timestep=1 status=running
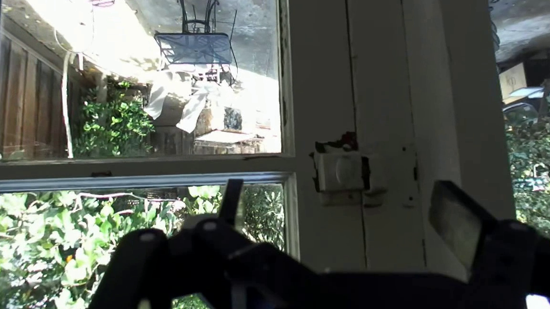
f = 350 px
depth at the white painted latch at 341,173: 24.7 centimeters
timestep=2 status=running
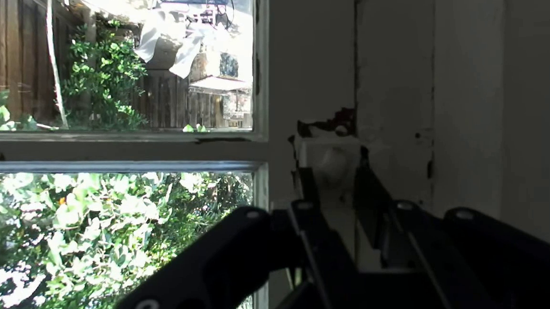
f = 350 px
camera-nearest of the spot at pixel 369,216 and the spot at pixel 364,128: the spot at pixel 369,216
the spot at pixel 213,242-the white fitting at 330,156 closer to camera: the spot at pixel 213,242
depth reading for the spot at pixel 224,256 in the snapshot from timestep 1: 9.8 centimeters
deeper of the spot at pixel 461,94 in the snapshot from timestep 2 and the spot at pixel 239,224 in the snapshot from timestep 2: the spot at pixel 461,94 in the snapshot from timestep 2
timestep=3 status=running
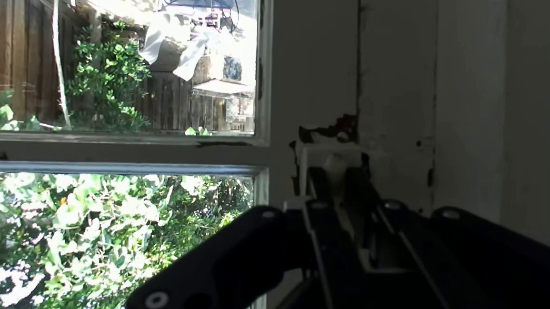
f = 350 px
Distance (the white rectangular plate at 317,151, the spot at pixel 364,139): 3.2 centimeters
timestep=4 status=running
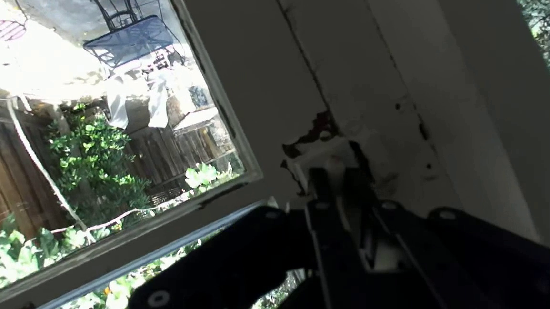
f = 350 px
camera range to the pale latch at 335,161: 17.8 centimeters
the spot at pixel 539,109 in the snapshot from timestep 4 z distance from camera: 15.9 centimeters
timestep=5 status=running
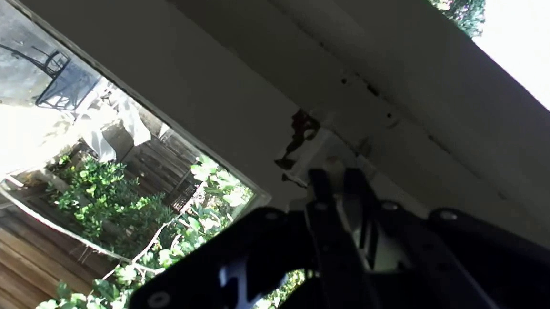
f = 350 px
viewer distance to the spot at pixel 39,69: 342.4 centimeters
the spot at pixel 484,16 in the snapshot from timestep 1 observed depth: 24.4 centimeters
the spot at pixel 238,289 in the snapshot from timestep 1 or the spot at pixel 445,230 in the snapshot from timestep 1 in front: the spot at pixel 238,289 in the snapshot from timestep 1
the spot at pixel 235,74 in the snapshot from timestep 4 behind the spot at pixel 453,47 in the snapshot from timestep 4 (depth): 2.9 centimeters
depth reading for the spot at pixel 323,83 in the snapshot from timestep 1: 27.1 centimeters
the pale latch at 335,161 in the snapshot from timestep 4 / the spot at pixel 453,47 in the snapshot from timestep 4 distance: 7.4 centimeters
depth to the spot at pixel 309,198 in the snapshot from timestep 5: 14.8 centimeters
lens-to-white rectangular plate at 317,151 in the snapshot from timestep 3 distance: 18.0 centimeters
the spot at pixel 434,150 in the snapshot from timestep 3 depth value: 20.4 centimeters
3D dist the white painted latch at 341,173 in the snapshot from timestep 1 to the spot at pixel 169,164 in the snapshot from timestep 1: 12.4 centimeters
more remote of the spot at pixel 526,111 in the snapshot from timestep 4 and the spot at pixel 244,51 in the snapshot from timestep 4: the spot at pixel 244,51 in the snapshot from timestep 4
